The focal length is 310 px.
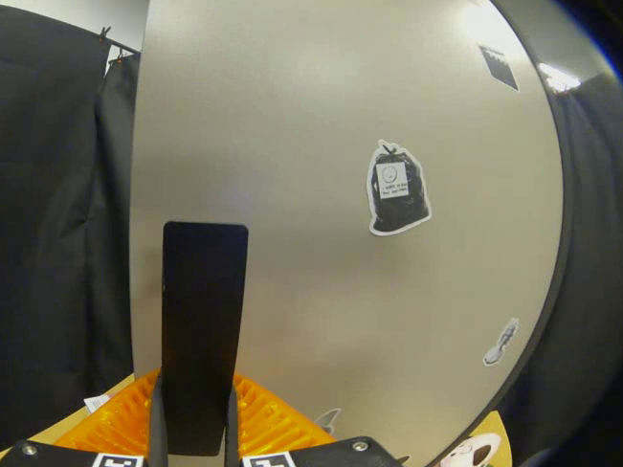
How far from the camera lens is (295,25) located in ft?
0.523

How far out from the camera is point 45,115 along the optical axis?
48.3cm

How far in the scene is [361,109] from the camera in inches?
6.79

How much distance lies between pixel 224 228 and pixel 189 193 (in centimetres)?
4.8

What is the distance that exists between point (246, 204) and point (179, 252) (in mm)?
57

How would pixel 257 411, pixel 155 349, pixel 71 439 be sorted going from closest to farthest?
pixel 71 439
pixel 257 411
pixel 155 349

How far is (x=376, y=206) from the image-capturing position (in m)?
0.177

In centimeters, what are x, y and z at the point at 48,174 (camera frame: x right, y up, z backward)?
(-61.7, 17.5, -51.9)

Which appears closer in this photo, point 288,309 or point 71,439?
point 71,439

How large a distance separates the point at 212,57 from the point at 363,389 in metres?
0.256

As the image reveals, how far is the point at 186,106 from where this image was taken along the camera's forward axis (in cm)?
14.3

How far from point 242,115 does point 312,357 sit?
0.163 m

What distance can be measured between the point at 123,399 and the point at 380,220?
167 mm

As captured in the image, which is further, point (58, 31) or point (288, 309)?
point (58, 31)

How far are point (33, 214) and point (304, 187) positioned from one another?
2.300 feet

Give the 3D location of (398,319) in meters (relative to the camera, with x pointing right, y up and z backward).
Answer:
(0.061, -0.060, -0.188)

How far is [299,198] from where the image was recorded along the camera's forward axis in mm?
164

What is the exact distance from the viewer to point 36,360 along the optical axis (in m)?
0.454

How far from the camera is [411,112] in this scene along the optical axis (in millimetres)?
183

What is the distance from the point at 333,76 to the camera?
16.7 cm

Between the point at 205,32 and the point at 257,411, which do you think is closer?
the point at 257,411

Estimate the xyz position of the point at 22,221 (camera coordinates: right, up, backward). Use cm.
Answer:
(-63.2, 3.5, -45.2)

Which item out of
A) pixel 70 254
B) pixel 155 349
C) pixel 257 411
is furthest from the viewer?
pixel 70 254
